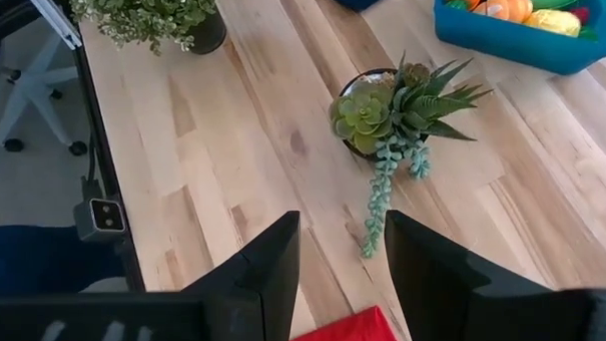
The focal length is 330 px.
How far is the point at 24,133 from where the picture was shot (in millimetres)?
1648

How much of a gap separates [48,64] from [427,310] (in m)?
2.00

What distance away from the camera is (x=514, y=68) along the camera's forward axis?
1.214ft

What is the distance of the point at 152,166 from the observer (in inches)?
17.95

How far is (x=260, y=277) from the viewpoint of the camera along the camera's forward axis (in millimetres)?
64

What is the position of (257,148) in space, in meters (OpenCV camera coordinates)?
(-0.058, -0.028, 0.424)

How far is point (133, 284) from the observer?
41.3cm

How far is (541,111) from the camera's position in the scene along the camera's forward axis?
1.152 ft

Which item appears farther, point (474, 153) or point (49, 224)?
point (49, 224)

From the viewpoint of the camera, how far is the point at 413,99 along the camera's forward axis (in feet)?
0.98

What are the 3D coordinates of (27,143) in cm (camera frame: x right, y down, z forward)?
(-134.2, -13.0, 162.6)

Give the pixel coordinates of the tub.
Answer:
(510, 45)

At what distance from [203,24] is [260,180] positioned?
0.22 meters

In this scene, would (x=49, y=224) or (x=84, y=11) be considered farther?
(x=49, y=224)

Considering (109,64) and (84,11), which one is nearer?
(84,11)

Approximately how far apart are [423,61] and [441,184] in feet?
0.52

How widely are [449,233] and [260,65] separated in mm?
324

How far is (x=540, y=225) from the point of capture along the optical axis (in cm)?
32.4
